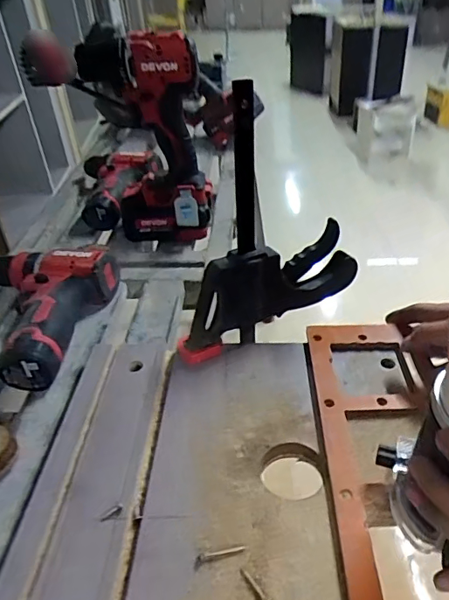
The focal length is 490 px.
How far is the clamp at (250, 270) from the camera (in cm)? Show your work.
Opposite edges: (249, 78), (189, 364)
Physical size ≈ 27.1 cm
Apparent size = √((249 − 189)² + (364 − 78)²) = 292 px
Depth = focal length × physical size ÷ apparent size = 490 × 27.1 ÷ 292 = 45.5 cm
